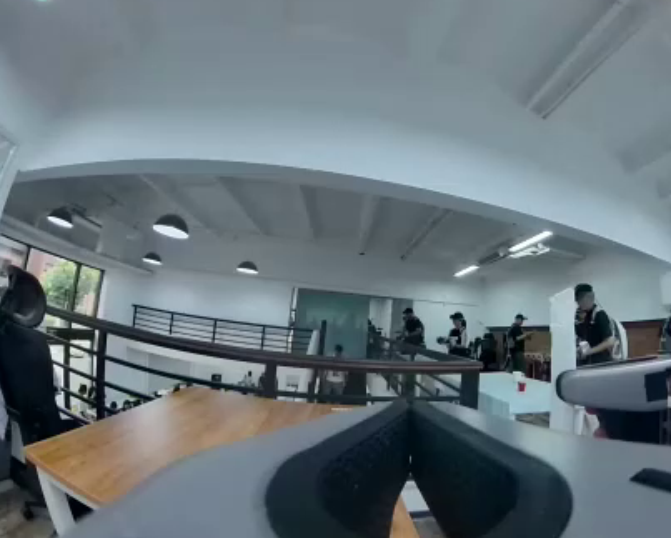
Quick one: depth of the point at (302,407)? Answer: It's roughly 1235 millimetres from the lens.
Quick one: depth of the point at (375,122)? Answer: It's roughly 1817 millimetres from the lens.
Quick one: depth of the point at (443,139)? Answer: It's roughly 1786 millimetres from the lens.
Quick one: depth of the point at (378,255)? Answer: It's roughly 7059 millimetres from the lens.
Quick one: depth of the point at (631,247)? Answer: It's roughly 1479 millimetres from the lens.
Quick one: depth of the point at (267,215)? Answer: It's roughly 6344 millimetres from the lens.
